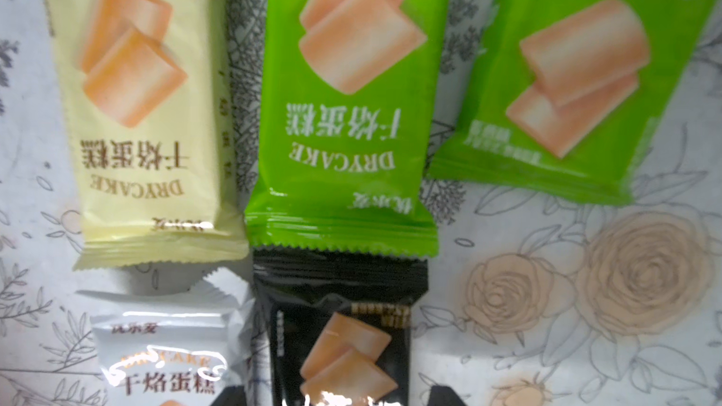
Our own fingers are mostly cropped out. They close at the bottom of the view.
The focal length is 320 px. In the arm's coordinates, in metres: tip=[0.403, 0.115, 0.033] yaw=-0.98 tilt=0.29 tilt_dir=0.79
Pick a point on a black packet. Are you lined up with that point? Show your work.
Black packet: pixel (338, 346)
Going straight down, the gripper lands at: (339, 396)
Error right in the image ~ 0.000 m
Error up in the image ~ 0.016 m
Image right, in the arm's axes = (cos(yaw), sin(yaw)) = (cos(-0.98), sin(-0.98)) = (0.557, -0.830)
Image up, in the arm's axes = (-sin(yaw), cos(yaw)) = (0.830, 0.557)
Move = error right * image right + error up * image up = 0.000 * (0.557, -0.830) + 0.016 * (0.830, 0.557) = (0.013, 0.009) m
Target = tip + move = (0.403, 0.115) + (0.013, 0.009) = (0.416, 0.124) m
Distance to move = sqrt(0.013**2 + 0.009**2) = 0.016 m
Lined up (within 0.02 m)? 0.016 < 0.02, so yes
